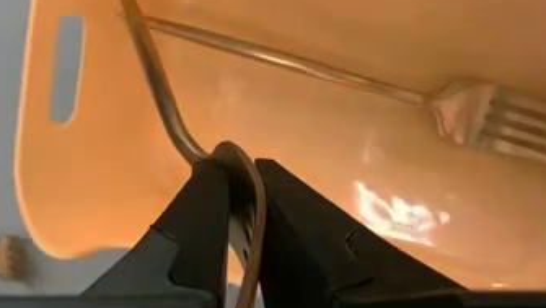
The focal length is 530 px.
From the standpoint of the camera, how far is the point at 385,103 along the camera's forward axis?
0.715 feet

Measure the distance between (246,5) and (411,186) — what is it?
10.4 centimetres

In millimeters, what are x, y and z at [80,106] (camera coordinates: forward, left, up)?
(218, 82, 20)

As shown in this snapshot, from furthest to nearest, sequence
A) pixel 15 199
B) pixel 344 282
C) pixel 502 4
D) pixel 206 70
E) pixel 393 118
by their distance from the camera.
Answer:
pixel 15 199
pixel 206 70
pixel 393 118
pixel 502 4
pixel 344 282

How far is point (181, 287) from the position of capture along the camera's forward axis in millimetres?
61

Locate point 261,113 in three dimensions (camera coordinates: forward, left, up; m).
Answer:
(0.240, 0.006, 0.019)

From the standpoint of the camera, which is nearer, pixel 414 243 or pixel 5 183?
pixel 414 243

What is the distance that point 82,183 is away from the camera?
0.725ft

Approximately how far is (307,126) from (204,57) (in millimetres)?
59

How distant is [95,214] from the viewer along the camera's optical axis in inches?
8.67

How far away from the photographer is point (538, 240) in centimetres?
19.8

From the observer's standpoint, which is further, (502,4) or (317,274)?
(502,4)

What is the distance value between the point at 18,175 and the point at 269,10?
12.6 cm

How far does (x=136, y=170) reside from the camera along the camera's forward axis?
0.249m

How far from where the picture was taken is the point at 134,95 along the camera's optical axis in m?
0.246

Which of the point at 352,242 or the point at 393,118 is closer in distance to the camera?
the point at 352,242

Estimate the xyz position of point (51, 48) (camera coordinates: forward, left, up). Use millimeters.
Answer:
(198, 88, 42)

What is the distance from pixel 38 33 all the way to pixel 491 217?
18.3 centimetres

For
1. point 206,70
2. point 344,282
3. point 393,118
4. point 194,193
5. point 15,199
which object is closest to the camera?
point 344,282

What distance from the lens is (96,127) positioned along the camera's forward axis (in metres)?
0.228

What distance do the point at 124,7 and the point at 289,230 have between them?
0.557ft

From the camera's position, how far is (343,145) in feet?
0.745

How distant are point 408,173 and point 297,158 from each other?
46 millimetres
